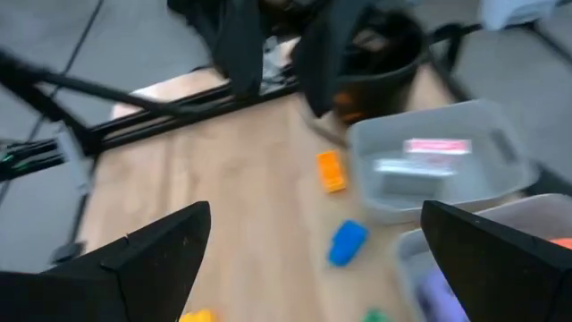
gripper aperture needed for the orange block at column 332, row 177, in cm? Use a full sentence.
To fit around the orange block at column 332, row 177, the fingers should spread 3.7 cm.

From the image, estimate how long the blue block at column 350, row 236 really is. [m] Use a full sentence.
From one end to the other, the blue block at column 350, row 236 is roughly 0.063 m.

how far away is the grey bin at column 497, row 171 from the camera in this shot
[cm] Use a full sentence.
The depth of the grey bin at column 497, row 171 is 38.9 cm.

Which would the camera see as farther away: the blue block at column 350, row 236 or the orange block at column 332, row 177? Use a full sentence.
Of the blue block at column 350, row 236 and the orange block at column 332, row 177, the more remote from the camera is the orange block.

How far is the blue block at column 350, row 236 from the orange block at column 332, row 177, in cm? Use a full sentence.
The actual distance between the blue block at column 350, row 236 and the orange block at column 332, row 177 is close to 10.4 cm.

